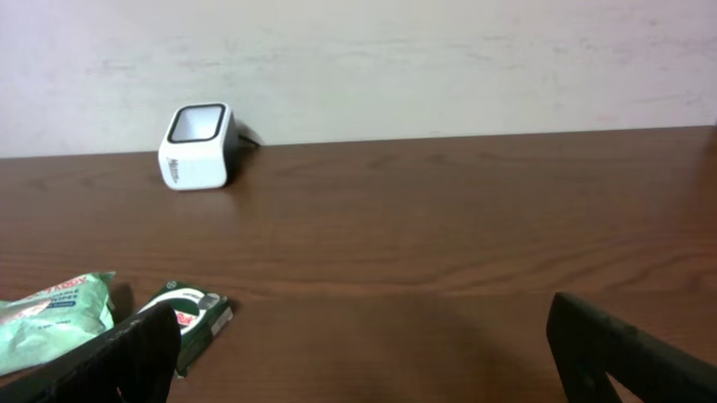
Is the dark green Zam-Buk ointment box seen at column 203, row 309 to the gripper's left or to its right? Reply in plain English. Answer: With respect to the fingers, the dark green Zam-Buk ointment box seen at column 203, row 309 is located on the left.
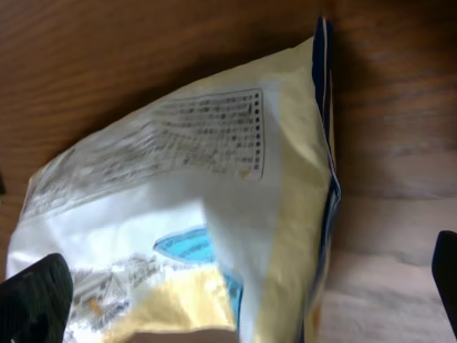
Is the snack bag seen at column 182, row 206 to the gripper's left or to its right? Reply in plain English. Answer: With respect to the fingers, the snack bag seen at column 182, row 206 is located on the left.
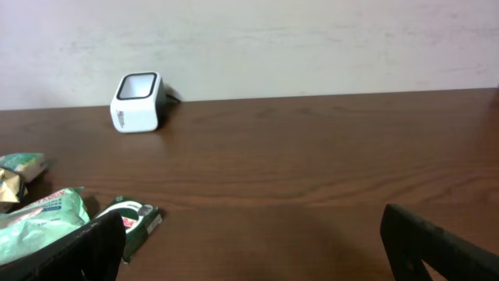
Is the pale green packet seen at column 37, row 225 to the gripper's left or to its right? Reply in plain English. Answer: With respect to the fingers, the pale green packet seen at column 37, row 225 is located on the left.
